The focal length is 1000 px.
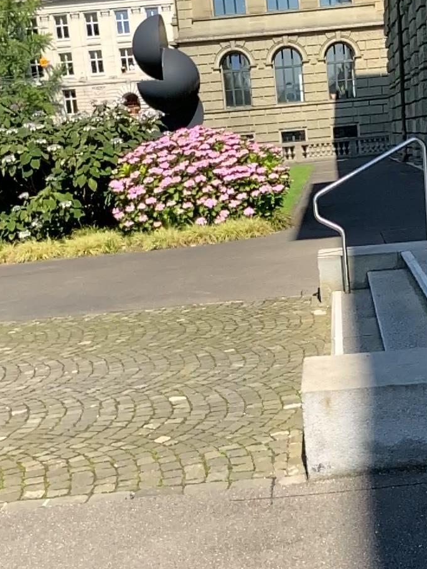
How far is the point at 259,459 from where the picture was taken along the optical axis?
4.89 meters

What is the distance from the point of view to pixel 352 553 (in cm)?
355

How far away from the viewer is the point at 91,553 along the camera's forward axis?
3.86 metres

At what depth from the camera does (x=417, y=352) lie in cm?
453

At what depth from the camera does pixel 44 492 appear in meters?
4.84
